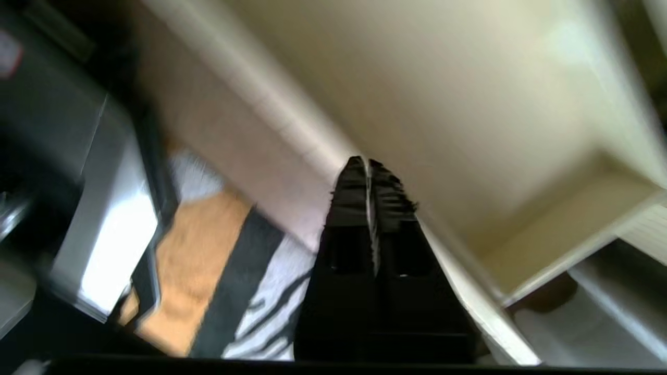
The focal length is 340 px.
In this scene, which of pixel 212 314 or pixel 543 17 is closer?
pixel 543 17

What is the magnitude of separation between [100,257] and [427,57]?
39.9 cm

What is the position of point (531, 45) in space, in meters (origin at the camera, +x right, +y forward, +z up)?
(0.162, 0.273, 0.119)

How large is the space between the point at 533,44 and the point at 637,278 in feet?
2.10

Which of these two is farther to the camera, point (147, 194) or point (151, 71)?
point (151, 71)

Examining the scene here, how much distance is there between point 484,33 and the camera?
0.878ft

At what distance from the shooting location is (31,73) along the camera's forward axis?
321mm

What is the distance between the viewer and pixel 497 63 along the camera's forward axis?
10.98 inches

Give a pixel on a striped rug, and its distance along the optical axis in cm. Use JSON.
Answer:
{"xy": [208, 280], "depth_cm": 69.2}

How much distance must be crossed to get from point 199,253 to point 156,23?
425 millimetres

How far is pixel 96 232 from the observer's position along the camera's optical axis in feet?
1.20

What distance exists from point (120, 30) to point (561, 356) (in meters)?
1.06

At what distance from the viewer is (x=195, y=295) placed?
0.68m

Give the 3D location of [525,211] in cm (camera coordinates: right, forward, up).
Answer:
(20.5, 35.9, -2.4)

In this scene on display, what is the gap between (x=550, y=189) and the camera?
1.147 ft

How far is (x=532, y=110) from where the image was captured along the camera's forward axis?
300mm

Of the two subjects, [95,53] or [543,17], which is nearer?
[543,17]

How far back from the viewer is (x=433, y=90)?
283 mm
